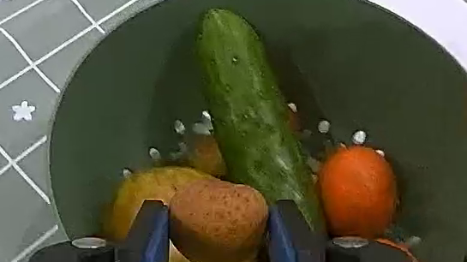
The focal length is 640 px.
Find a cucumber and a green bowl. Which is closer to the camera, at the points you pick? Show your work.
Cucumber: at (263, 156), depth ≈ 28.5 cm
Green bowl: at (353, 67), depth ≈ 32.9 cm
Comparison: 28.5 < 32.9
Answer: cucumber
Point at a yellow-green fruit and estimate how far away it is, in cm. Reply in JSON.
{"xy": [148, 182], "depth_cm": 26.2}
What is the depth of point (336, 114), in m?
0.348
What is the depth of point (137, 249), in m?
0.117
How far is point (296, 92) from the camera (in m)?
0.352
